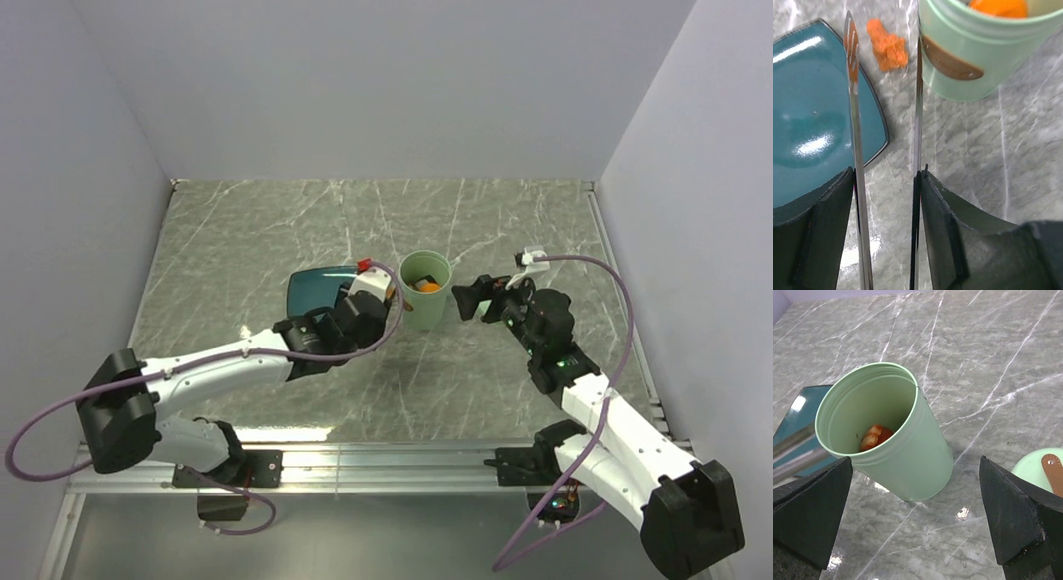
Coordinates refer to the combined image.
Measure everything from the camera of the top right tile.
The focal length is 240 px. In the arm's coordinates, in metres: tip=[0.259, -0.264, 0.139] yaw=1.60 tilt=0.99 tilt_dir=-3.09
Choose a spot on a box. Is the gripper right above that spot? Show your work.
Box: pixel (969, 60)
Spot straight below the gripper: (896, 173)
Offset right in the picture ≈ 0.057 m
Offset up in the picture ≈ 0.081 m
Picture right, in the arm's axes = (cos(yaw), sin(yaw)) = (cos(1.60), sin(1.60)) = (-0.029, 1.000)
Picture up, in the arm's axes = (-sin(yaw), cos(yaw)) = (-1.000, -0.029)
Move = offset right × picture right + offset up × picture up = 0.057 × (-0.029, 1.000) + 0.081 × (-1.000, -0.029) = (-0.083, 0.055) m
New position = tip + move = (0.259, -0.264) + (-0.083, 0.055) = (0.176, -0.209) m
Length of the move = √((-0.083)² + 0.055²) = 0.100 m
Lined up (within 0.02 m)? 0.100 ≥ 0.02, so no
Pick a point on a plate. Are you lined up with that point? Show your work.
Plate: pixel (794, 121)
Spot straight below the gripper: (896, 173)
Offset right in the picture ≈ -0.118 m
Offset up in the picture ≈ 0.059 m
Picture right, in the arm's axes = (cos(yaw), sin(yaw)) = (cos(1.60), sin(1.60)) = (-0.029, 1.000)
Picture up, in the arm's axes = (-sin(yaw), cos(yaw)) = (-1.000, -0.029)
Move = offset right × picture right + offset up × picture up = -0.118 × (-0.029, 1.000) + 0.059 × (-1.000, -0.029) = (-0.056, -0.120) m
New position = tip + move = (0.259, -0.264) + (-0.056, -0.120) = (0.203, -0.384) m
Length of the move = √((-0.056)² + (-0.120)²) = 0.132 m
Lined up (within 0.02 m)? 0.132 ≥ 0.02, so no
